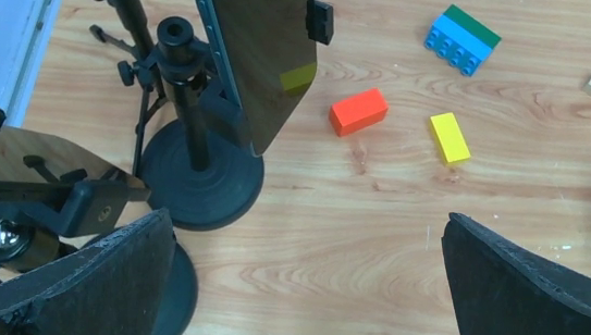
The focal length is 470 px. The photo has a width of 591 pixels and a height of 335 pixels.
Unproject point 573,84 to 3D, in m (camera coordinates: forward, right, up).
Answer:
(0.493, 0.300, 0.090)

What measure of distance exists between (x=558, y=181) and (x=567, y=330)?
1.409 ft

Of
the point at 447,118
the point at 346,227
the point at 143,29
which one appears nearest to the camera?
the point at 143,29

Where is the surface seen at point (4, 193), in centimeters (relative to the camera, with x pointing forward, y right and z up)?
(17.5, -10.6, -0.9)

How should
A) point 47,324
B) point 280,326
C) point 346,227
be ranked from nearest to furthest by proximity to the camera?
1. point 47,324
2. point 280,326
3. point 346,227

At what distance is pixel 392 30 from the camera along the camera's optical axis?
509 millimetres

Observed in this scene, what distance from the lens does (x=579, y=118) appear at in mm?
478

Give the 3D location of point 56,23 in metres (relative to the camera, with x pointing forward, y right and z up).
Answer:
(0.494, -0.249, 0.150)

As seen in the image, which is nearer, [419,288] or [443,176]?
[419,288]

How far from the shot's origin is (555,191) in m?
0.447

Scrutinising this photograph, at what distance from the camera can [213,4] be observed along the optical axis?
0.164 metres

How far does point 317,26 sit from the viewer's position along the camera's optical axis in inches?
9.85

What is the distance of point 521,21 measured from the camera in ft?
1.711

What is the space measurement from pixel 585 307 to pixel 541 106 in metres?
0.465

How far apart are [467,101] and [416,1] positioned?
0.135 meters

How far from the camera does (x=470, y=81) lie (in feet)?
1.607

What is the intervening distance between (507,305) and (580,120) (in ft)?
1.509

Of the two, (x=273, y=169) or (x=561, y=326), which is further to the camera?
(x=273, y=169)

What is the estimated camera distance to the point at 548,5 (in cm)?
53.1

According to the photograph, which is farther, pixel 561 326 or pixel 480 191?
pixel 480 191

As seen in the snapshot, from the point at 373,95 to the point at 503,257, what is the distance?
0.357 m

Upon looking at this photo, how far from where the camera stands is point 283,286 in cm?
40.5

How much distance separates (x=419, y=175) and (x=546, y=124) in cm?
15.2
